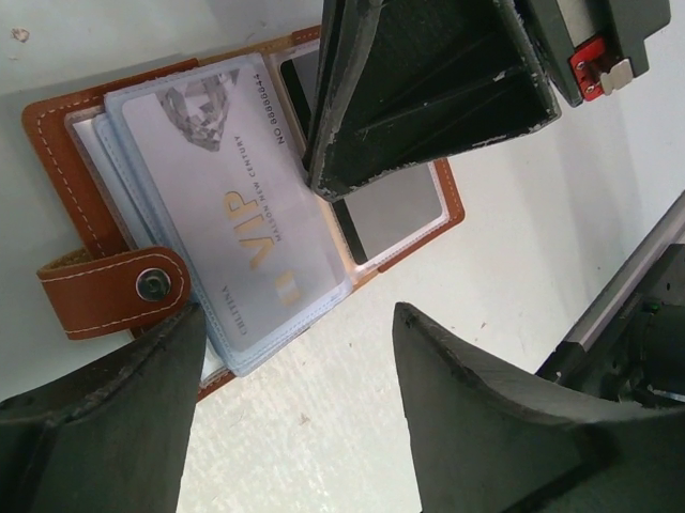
Seen from the camera, the open card holder at (x=61, y=160) lies at a depth of twelve centimetres.
From where the picture was taken, the white VIP card at (x=243, y=213) is about fifteen centimetres away.
Comparing how far pixel (x=600, y=102) and pixel (x=242, y=243) are from the camera, the farther is pixel (x=600, y=102).
Measured from the camera, pixel (x=26, y=166) is twelve centimetres away.
